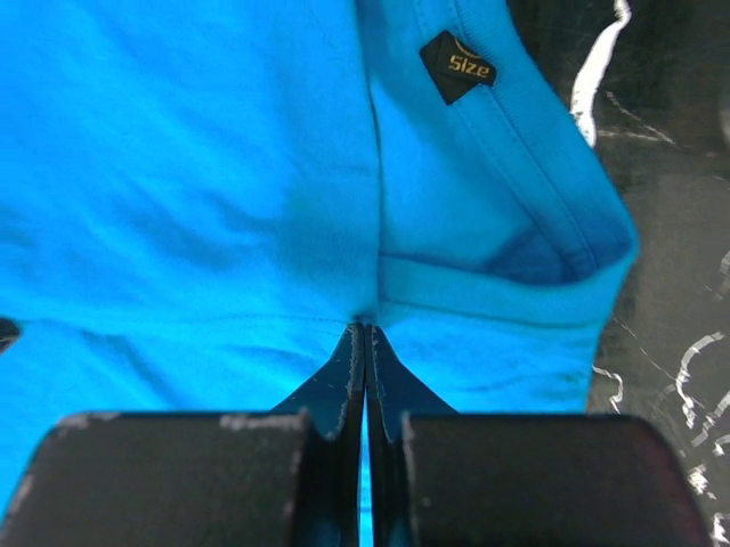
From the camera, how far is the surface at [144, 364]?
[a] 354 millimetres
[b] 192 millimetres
[b]
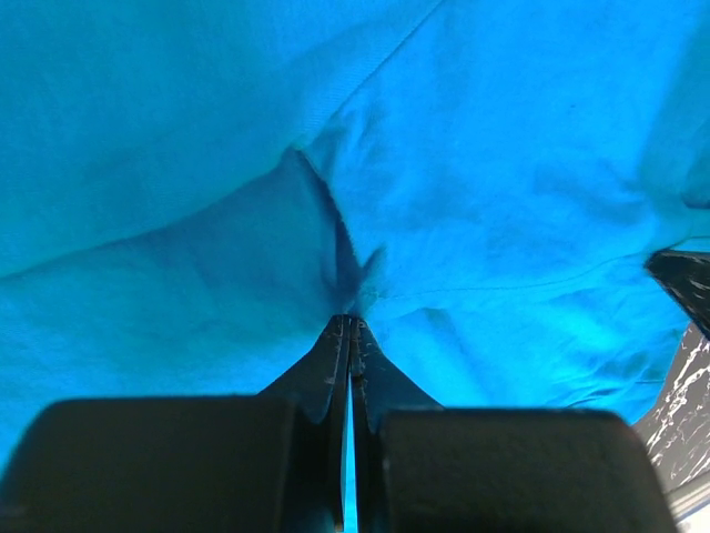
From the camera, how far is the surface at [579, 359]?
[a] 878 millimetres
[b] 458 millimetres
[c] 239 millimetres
[c]
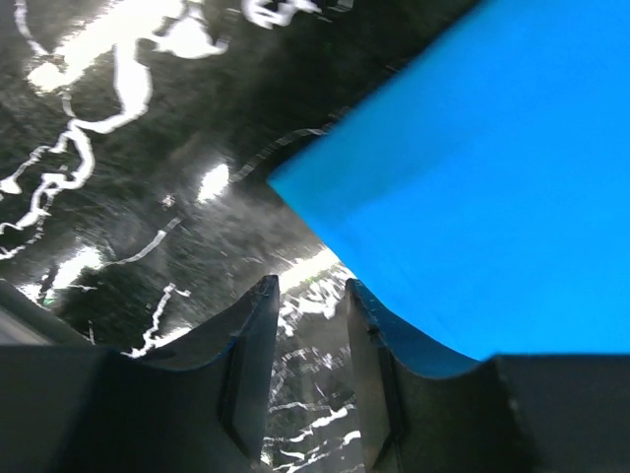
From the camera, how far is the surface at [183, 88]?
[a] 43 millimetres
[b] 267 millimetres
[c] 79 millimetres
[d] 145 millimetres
[d]
